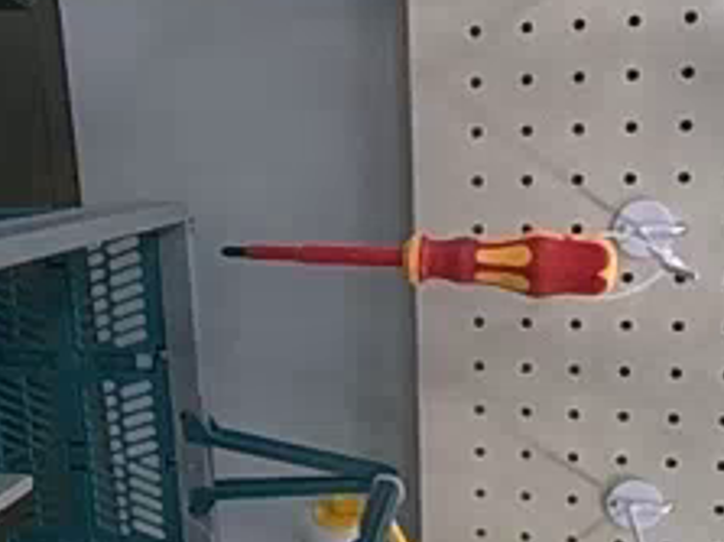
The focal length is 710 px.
Query: Which sits further from the lens, the point at (137, 134) or the point at (537, 60)?
Result: The point at (137, 134).
Query: depth of the point at (43, 475)
Give it in m.
Result: ~0.43 metres.
Query: Can you estimate how far the point at (43, 475) is from the point at (137, 134) (m)?
Result: ~0.24 metres.
